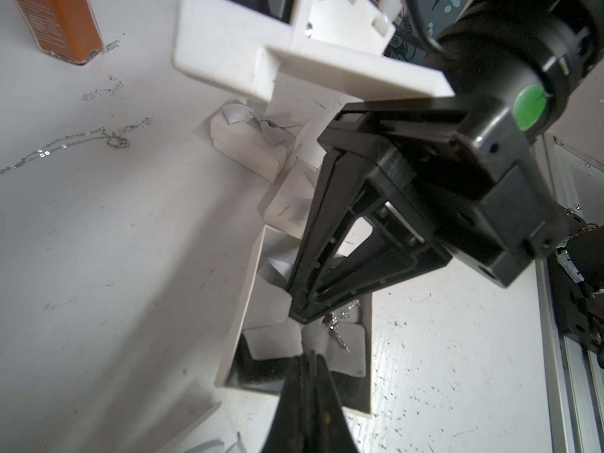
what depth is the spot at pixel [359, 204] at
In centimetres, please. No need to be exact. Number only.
10
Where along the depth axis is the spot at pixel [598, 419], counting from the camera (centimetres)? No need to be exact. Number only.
24
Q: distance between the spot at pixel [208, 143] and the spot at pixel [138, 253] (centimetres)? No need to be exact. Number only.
12
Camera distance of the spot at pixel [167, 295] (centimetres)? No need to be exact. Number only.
19
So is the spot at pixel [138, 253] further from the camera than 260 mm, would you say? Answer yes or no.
No.
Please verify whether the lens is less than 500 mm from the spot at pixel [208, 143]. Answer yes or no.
Yes.
